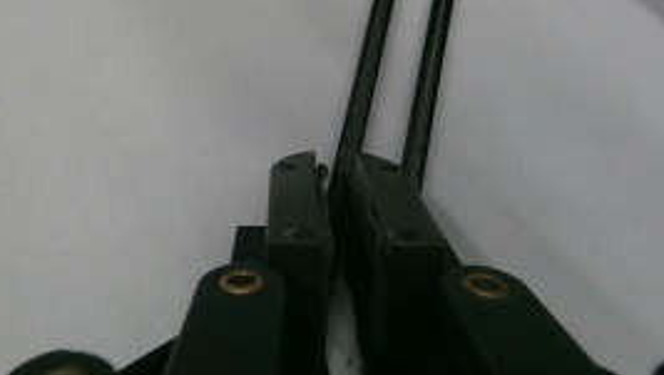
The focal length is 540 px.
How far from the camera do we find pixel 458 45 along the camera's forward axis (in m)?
0.126

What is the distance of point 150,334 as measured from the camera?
102mm

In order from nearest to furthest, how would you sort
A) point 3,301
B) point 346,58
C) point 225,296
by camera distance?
point 225,296 → point 3,301 → point 346,58

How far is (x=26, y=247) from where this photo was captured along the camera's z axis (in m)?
0.103

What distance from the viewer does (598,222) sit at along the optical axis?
118 millimetres

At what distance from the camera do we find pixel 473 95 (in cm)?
12.3

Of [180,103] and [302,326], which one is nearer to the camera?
[302,326]

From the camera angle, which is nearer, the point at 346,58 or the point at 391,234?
the point at 391,234

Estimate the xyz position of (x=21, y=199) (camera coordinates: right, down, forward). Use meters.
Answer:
(-0.064, 0.003, 0.105)

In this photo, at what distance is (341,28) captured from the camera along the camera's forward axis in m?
0.123

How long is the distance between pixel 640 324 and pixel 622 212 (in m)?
0.022

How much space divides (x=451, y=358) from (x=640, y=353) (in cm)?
6.7

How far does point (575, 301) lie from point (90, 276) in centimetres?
9.6

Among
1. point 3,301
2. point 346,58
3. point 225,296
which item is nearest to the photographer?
point 225,296

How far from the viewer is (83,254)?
4.09 inches

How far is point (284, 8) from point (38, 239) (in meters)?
0.073

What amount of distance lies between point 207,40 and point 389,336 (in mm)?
78

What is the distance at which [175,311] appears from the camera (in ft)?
0.339

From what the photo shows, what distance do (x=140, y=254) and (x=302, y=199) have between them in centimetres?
4.3

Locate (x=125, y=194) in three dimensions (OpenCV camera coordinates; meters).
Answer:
(-0.042, 0.002, 0.108)

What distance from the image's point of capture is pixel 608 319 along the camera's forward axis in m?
0.113

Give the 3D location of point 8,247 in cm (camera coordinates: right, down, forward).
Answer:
(-6.4, 1.2, 10.2)
